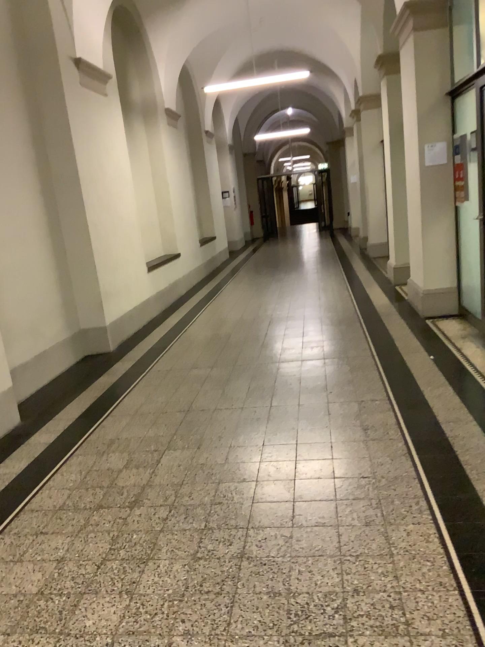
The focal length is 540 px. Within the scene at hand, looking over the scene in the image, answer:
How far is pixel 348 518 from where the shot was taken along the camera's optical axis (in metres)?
2.38

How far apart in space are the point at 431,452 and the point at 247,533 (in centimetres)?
113

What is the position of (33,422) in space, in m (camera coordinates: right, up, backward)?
(-1.53, -0.78, -3.95)

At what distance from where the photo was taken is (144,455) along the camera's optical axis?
3.24m

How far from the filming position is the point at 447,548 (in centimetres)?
211

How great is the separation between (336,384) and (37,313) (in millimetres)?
2769

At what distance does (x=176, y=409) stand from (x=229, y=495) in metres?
1.30

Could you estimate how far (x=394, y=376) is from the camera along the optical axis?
4.08 meters

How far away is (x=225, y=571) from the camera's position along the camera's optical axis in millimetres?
2139

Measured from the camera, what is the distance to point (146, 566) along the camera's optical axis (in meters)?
2.22

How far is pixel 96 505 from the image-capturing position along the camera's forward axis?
2.73 m

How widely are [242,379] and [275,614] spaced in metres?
2.54

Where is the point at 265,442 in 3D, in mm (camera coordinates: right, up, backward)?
(143, -756, -3229)

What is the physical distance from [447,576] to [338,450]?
110cm

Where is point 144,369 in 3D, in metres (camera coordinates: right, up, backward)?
(-0.89, -0.48, -4.93)

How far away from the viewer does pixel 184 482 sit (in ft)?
9.39

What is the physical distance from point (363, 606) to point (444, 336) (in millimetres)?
3354

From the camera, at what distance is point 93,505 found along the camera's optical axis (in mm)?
2734
